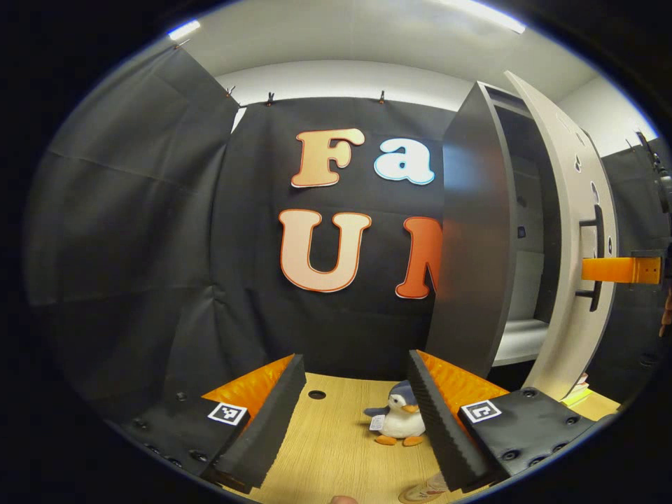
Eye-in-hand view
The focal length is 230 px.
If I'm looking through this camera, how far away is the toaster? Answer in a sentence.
I don't see the toaster anywhere in the frame.
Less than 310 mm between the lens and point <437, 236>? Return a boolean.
False
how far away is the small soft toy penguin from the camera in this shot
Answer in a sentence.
The camera is 344 mm from the small soft toy penguin.
